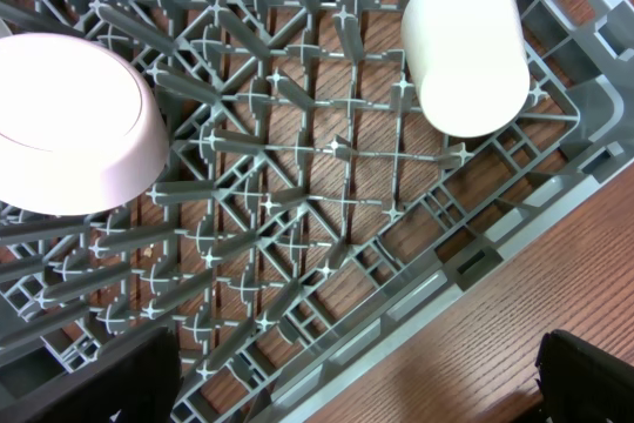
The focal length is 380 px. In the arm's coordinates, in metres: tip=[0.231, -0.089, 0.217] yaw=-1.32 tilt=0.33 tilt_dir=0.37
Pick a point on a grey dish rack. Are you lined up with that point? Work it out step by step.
Grey dish rack: pixel (606, 71)
Where the gripper would land: (371, 225)
Offset right in the picture ~ 0.144 m
Offset up in the picture ~ 0.108 m
Picture right, in the arm's axes = (cos(yaw), sin(yaw)) = (cos(-1.32), sin(-1.32)) = (0.248, -0.969)
Picture up, in the arm's axes = (-sin(yaw), cos(yaw)) = (0.969, 0.248)
Move = offset right * picture right + offset up * picture up = 0.144 * (0.248, -0.969) + 0.108 * (0.969, 0.248) = (0.140, -0.113) m
Target = tip + move = (0.231, -0.089) + (0.140, -0.113) = (0.371, -0.202) m
Length of the move = sqrt(0.140**2 + (-0.113)**2) = 0.180 m
Lined up (within 0.02 m)? 0.180 >= 0.02, so no
